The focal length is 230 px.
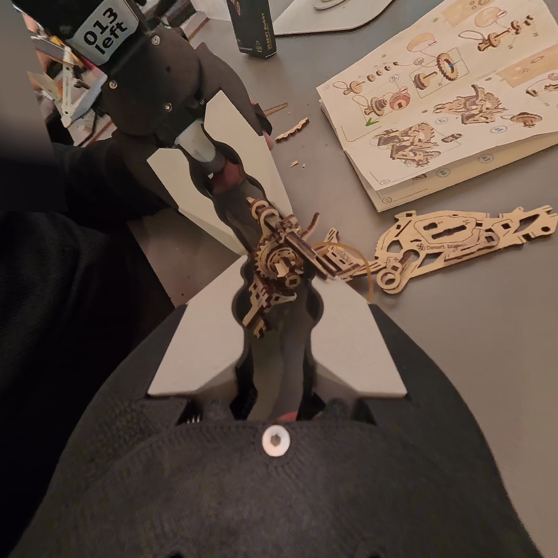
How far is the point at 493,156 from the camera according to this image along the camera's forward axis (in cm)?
15.3

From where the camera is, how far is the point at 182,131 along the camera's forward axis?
0.17 metres

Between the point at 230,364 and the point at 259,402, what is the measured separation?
0.10 m

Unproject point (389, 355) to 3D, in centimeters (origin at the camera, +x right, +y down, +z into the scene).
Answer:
(3.4, 2.4, 7.3)

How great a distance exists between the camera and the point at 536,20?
0.17m

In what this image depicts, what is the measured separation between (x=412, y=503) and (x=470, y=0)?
13.28 inches

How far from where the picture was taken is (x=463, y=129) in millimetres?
161

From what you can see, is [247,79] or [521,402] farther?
[247,79]

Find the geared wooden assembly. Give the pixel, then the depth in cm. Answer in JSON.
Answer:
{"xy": [281, 265], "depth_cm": 13.6}

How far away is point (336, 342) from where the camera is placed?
77mm

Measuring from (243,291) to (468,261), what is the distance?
0.439 feet

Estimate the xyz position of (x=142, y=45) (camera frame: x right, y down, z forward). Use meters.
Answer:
(-0.089, -0.153, 0.153)

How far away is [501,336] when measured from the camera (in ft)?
0.39

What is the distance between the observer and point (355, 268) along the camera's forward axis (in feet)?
0.49

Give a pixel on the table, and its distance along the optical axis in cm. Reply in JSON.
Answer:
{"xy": [453, 347], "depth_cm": 12.5}

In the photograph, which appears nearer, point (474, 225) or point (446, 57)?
point (474, 225)

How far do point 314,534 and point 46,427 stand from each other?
0.800 ft

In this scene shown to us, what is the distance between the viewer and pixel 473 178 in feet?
0.52

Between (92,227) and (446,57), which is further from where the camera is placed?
(92,227)
